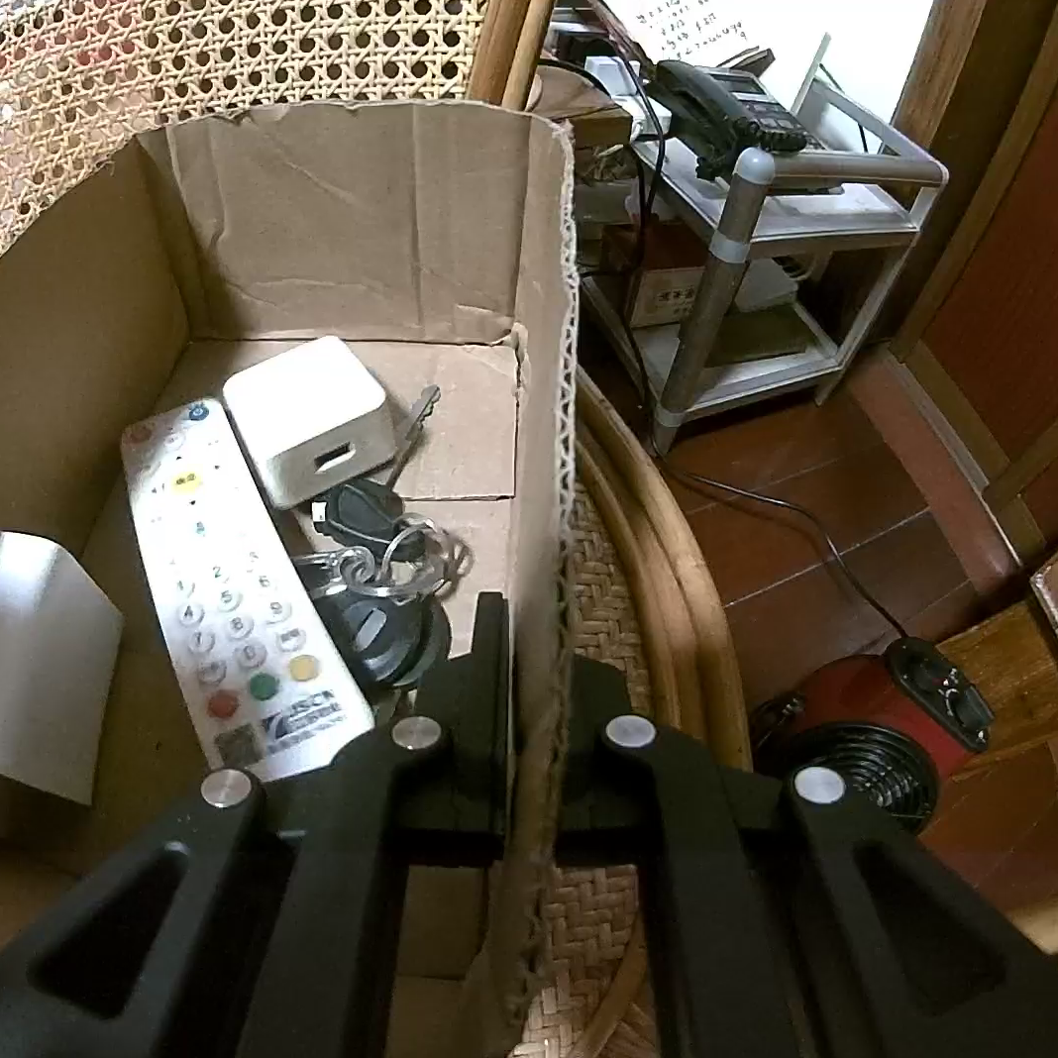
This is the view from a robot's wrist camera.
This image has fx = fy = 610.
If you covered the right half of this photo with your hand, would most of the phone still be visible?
no

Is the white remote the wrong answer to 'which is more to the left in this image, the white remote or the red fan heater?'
no

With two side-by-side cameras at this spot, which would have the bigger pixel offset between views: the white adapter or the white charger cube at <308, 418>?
the white adapter

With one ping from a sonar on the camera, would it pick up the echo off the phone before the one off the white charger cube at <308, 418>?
no

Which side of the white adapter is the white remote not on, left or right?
left

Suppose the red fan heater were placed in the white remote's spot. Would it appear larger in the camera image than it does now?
yes

